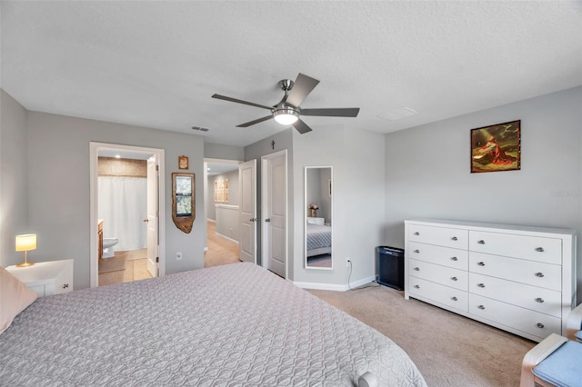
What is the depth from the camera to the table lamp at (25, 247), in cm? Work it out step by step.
Edge pixels: (26, 234), (26, 266)
Actual size parallel to the image plane: about 34.0 cm
Apparent size = 266 - 234 = 32 px
Focal length: about 240 px
Depth = focal length * actual size / apparent size = 240 * 34.0 / 32 = 255.0 cm
